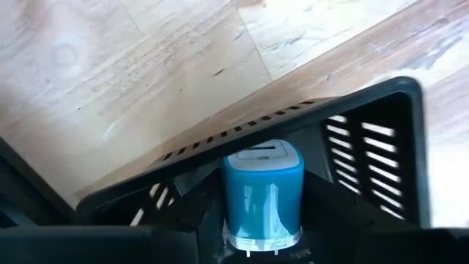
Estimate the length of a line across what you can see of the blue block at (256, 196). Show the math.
True size ≈ 2.7 cm
Opposite edges: (225, 199), (302, 193)
Apparent size = √((302 − 225)² + (199 − 193)²) = 77 px
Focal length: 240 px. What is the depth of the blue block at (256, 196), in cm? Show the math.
Distance = focal length × true size / apparent size = 240 × 2.7 / 77 = 8.4 cm
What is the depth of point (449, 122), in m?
0.14
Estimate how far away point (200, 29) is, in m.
0.11
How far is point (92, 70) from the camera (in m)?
0.10
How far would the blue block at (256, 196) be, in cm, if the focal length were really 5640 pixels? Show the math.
Distance = focal length × true size / apparent size = 5640 × 2.7 / 77 = 197.8 cm
